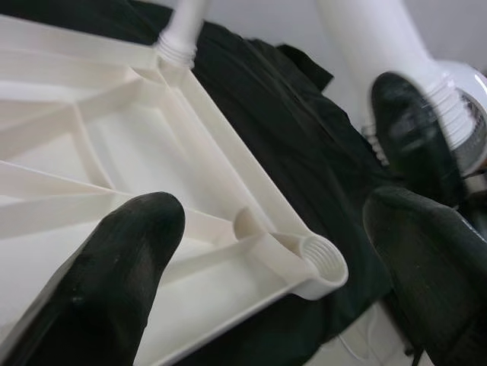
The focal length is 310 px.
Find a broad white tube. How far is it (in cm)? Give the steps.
Position in the image: (176, 43)
Edge pixels: (167, 25), (198, 34)
Span in the image = √((198 - 167)² + (34 - 25)²) = 32 px
Real span ≈ 3.8 cm
Distance from the camera = focal length × real span / span in the image = 310 × 3.8 / 32 = 36.8 cm
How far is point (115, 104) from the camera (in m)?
0.328
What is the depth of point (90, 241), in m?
0.067
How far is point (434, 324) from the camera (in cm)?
6.6
